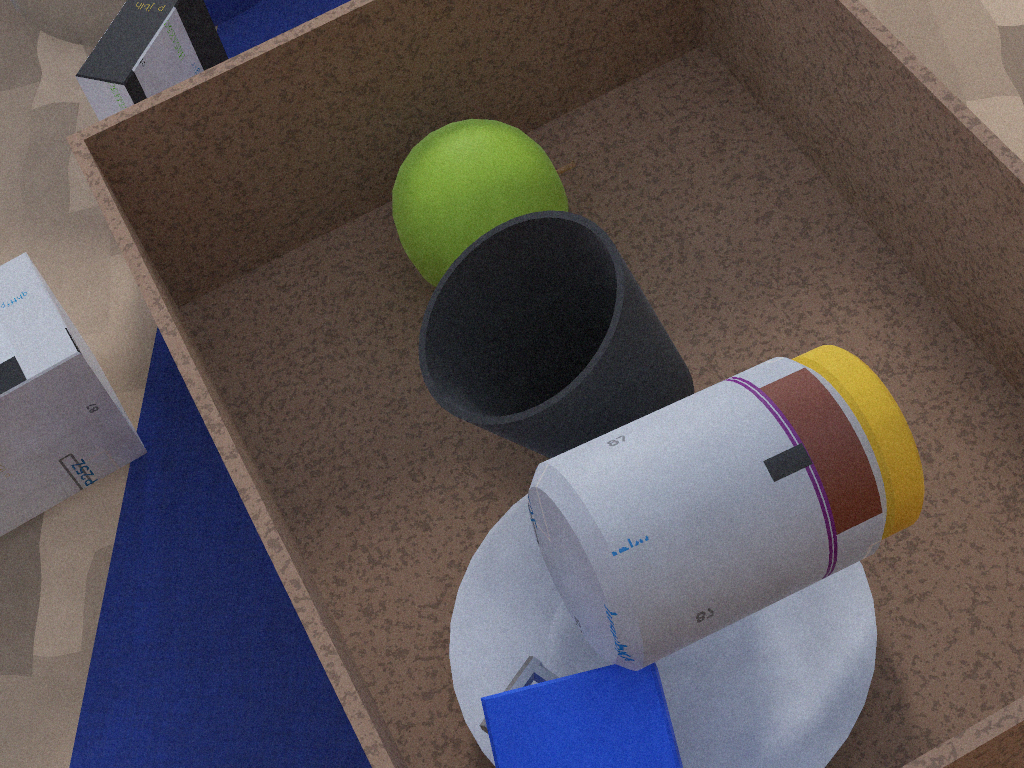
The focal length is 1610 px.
Operator: Estimate how far from the lens point [867, 151] is.
a. 35.2 centimeters b. 68.0 centimeters c. 131.1 centimeters d. 253.0 centimeters
Robot: b. 68.0 centimeters
Operator: What's the range from the camera to point [987, 136]?
a. 7.5 centimeters b. 58.5 centimeters c. 14.8 centimeters d. 29.5 centimeters
Robot: b. 58.5 centimeters
Operator: Give the depth of the cup seen at [545, 335] relative to the camera.
a. 135.0 centimeters b. 64.5 centimeters
Robot: b. 64.5 centimeters
